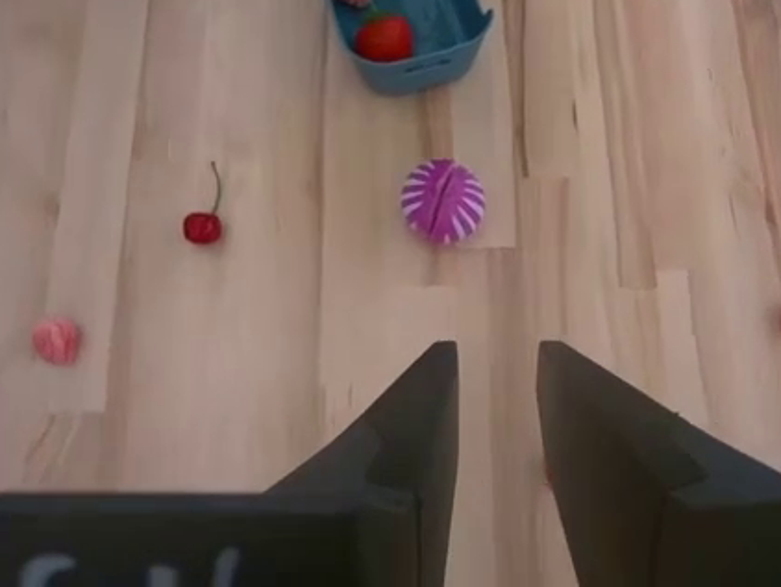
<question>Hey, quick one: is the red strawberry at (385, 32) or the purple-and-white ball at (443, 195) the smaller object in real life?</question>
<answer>The red strawberry</answer>
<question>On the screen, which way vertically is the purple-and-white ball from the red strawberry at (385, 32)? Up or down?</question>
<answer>Down</answer>
